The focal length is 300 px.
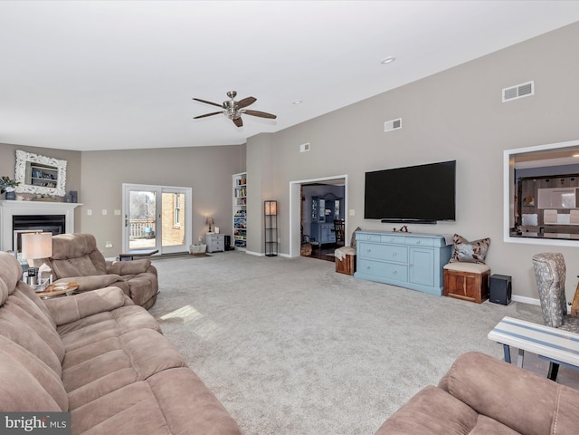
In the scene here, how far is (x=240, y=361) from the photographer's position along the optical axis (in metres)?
2.51

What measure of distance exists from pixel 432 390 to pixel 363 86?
5.06m

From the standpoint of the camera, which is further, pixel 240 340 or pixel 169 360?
pixel 240 340

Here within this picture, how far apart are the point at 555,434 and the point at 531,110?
4366mm

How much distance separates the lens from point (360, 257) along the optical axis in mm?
5598

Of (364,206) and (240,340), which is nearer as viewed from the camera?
(240,340)

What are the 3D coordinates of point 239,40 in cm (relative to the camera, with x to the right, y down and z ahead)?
(-57, -201, 337)

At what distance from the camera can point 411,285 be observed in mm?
4805

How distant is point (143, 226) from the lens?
8320 millimetres

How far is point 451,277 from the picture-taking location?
4324 millimetres

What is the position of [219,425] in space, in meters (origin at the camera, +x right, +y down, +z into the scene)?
(-0.27, 0.79, 1.12)

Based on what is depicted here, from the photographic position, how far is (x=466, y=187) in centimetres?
466

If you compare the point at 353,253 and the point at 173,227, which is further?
the point at 173,227

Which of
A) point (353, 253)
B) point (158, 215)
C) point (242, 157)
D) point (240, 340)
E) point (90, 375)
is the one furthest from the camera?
point (242, 157)

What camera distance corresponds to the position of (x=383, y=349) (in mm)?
2721

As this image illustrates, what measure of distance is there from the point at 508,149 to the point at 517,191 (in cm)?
460

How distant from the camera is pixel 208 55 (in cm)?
361

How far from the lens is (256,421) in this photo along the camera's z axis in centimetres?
179

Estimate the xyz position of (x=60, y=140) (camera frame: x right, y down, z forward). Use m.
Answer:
(-5.02, -1.69, 6.49)

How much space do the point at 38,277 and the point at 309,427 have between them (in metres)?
2.77

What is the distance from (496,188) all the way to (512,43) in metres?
2.00

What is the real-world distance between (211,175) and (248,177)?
143cm

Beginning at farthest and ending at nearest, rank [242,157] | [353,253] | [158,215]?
[242,157], [158,215], [353,253]
